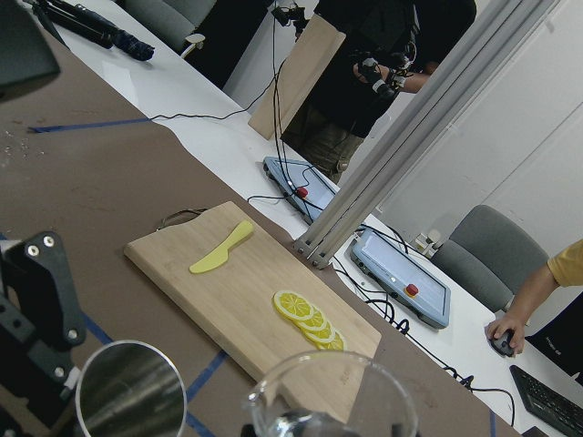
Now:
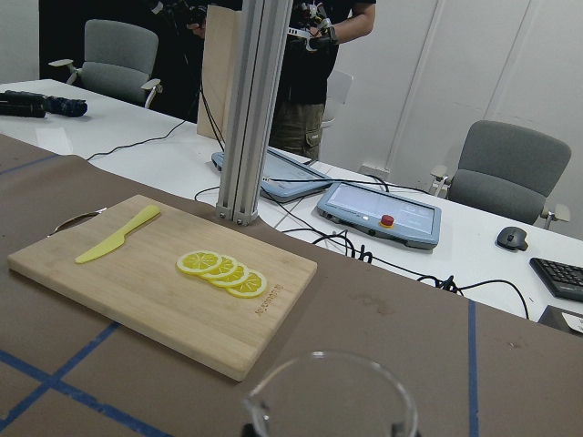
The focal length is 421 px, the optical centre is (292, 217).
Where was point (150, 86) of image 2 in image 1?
[194, 40]
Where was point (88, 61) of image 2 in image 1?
out of view
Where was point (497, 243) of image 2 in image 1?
[489, 340]
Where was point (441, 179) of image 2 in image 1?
[430, 242]
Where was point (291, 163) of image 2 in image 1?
[331, 192]
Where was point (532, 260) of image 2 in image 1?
[512, 367]
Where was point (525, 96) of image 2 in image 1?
[526, 197]
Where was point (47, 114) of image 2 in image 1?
[113, 47]
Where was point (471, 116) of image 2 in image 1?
[474, 194]
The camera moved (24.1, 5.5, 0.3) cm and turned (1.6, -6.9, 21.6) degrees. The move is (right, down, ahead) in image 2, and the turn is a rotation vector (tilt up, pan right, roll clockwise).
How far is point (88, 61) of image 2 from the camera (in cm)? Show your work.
Same point in image 1: out of view, so can't triangulate
Depth by eye ≈ 256.5 cm
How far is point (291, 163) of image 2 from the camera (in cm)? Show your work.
Same point in image 1: (331, 192)
Lens distortion: small
Without the rotation = (331, 192) rotated by (-1.6, 6.9, -21.6) degrees = (372, 181)
Shift in x = 372 - 291 = 81 px
Pixels from centre = 372 - 292 = 80 px
Depth = (focal length · move right - pixels from centre · move ahead) / shift = (421 · 24.1 - 80 · 0.3) / 81 = (10146.1 - 24) / 81 = 10122.1 / 81 = 125.0 cm
